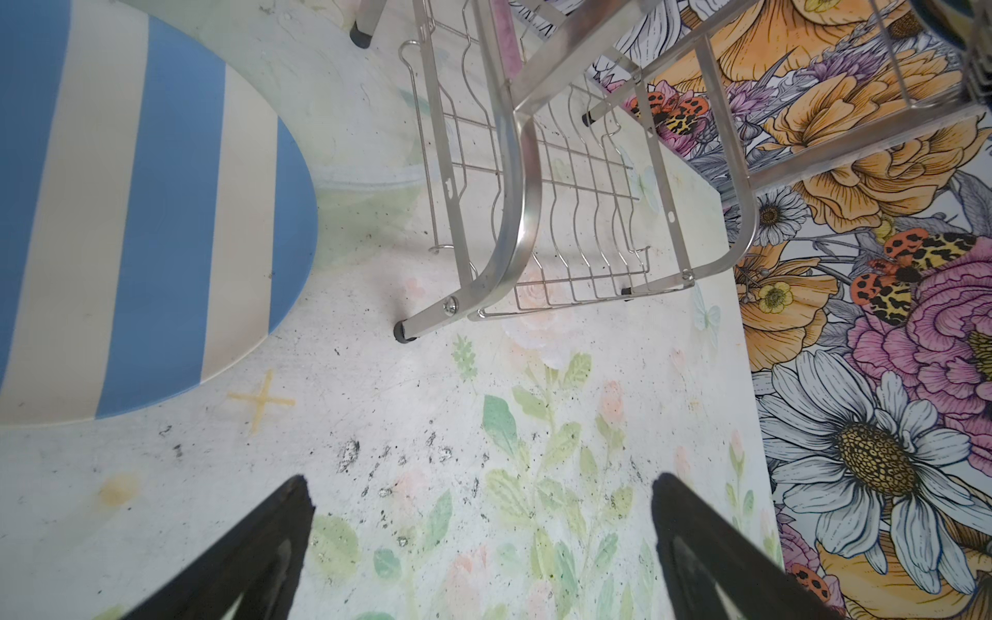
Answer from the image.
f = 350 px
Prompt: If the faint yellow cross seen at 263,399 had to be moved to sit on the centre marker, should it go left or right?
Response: right

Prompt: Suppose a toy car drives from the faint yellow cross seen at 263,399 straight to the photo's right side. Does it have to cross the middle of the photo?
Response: yes

